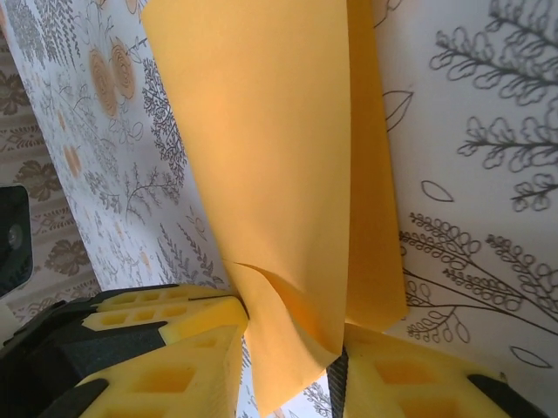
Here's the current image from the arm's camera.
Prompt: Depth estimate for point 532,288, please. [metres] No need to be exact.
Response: 0.06

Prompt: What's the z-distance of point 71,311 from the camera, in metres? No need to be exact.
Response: 0.15

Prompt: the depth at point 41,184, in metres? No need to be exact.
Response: 0.56

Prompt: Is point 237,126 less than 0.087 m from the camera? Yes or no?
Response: No.

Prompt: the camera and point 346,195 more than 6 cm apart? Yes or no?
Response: Yes.

